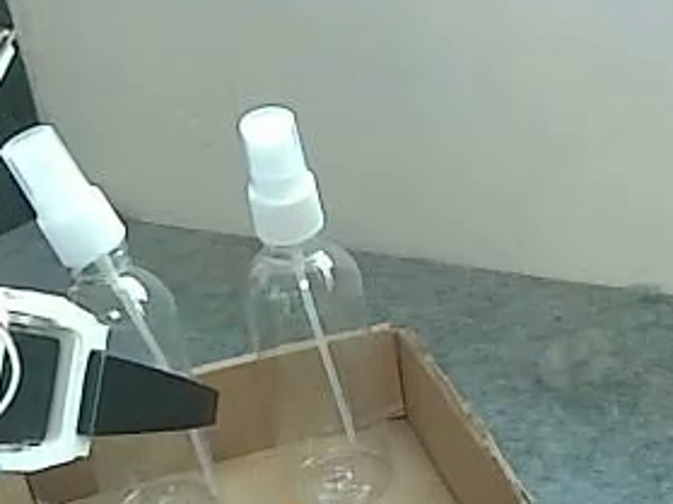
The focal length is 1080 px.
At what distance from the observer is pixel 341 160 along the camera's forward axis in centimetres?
59.1

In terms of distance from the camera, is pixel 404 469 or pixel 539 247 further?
pixel 539 247

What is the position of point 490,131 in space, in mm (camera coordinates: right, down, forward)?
(74, -58, 524)

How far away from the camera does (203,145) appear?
0.66 meters

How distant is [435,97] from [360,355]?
0.636ft

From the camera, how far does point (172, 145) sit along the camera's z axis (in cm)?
67.3

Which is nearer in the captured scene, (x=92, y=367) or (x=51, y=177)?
(x=92, y=367)

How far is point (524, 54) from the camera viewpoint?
49.5cm

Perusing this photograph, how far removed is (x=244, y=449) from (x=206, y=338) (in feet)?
0.40

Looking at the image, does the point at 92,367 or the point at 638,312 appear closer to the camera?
the point at 92,367

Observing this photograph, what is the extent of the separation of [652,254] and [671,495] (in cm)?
16.4

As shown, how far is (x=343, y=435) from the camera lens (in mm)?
388

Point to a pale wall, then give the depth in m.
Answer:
[638, 15], 0.453 m

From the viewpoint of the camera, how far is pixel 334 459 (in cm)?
38.9

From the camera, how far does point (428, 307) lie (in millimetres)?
532

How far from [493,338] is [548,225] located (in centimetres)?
7.1

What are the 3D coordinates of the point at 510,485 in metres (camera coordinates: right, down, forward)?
(0.050, 0.068, 0.308)

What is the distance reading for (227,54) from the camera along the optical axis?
61.2 centimetres
